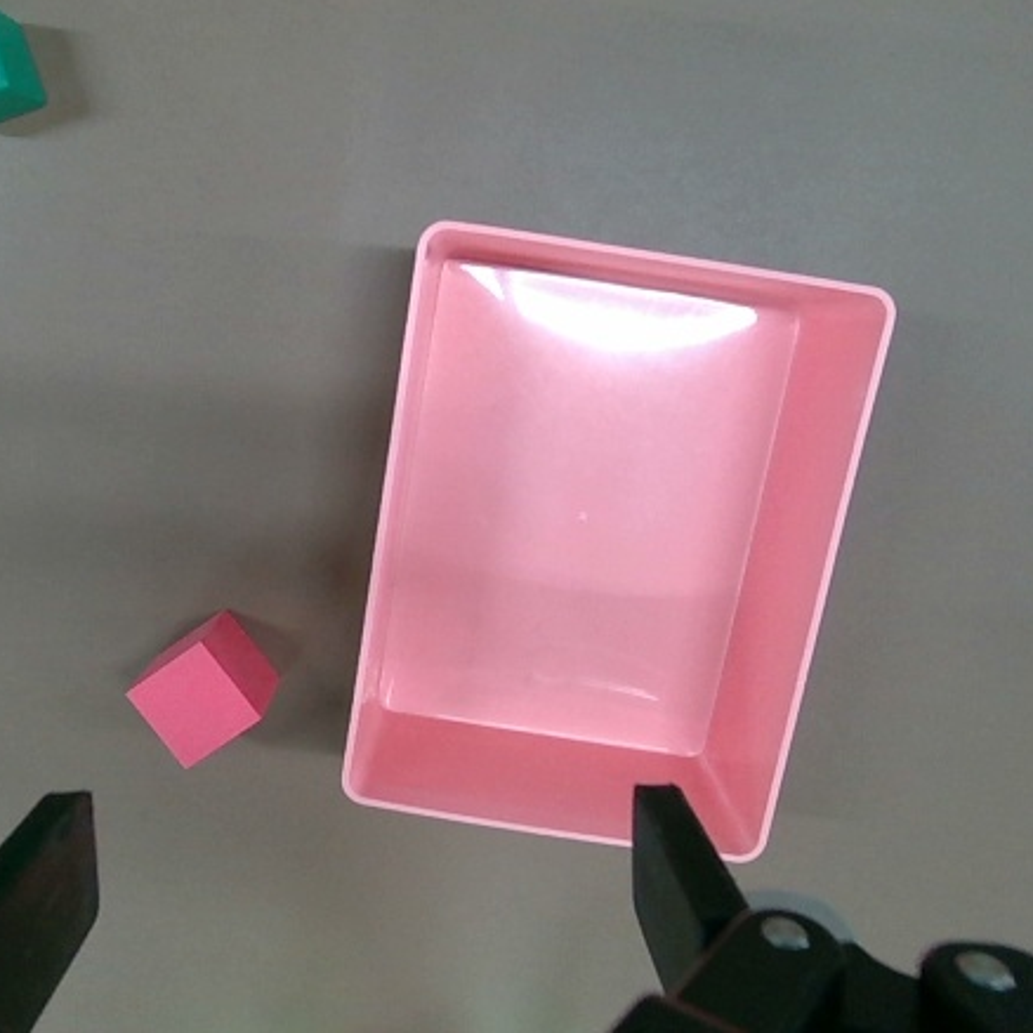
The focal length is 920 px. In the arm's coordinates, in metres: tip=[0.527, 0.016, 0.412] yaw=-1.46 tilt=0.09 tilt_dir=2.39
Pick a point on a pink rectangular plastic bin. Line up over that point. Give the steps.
Pink rectangular plastic bin: at (633, 425)
Where the gripper would land: (444, 453)
Offset right in the image ~ 0.116 m
Offset up in the image ~ 0.017 m
Image right, in the arm's axes = (cos(yaw), sin(yaw)) = (cos(-1.46), sin(-1.46)) = (0.111, -0.994)
Image up, in the arm's axes = (-sin(yaw), cos(yaw)) = (0.994, 0.111)
Move = offset right * image right + offset up * image up = 0.116 * (0.111, -0.994) + 0.017 * (0.994, 0.111) = (0.030, -0.113) m
New position = tip + move = (0.527, 0.016) + (0.030, -0.113) = (0.557, -0.097) m
Distance to move = sqrt(0.030**2 + (-0.113)**2) = 0.117 m
Lined up already (within 0.02 m)? 0.117 >= 0.02, so no
